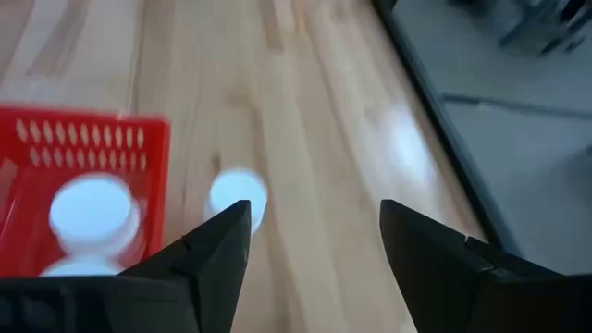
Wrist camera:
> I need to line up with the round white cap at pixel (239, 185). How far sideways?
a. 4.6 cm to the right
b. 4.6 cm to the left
b
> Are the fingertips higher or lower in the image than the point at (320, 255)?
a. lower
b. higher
b
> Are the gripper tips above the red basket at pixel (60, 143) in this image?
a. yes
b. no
b
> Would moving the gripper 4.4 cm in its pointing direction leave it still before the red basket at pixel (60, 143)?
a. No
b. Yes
b
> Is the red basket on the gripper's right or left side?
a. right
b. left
b
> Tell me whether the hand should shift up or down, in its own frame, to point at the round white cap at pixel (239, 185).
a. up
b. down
b
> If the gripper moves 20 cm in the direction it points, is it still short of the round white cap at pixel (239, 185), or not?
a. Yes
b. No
b
